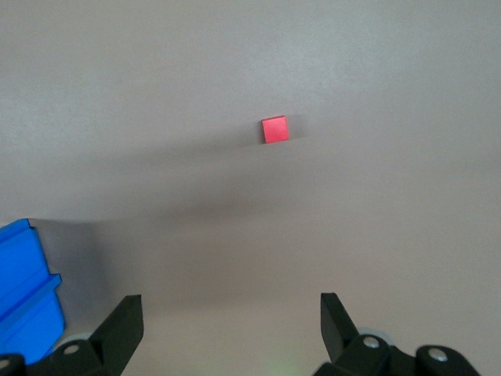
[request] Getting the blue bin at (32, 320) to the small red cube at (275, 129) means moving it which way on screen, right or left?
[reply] right
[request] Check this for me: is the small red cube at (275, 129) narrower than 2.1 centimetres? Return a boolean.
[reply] false
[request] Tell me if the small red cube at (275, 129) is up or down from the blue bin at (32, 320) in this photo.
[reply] up
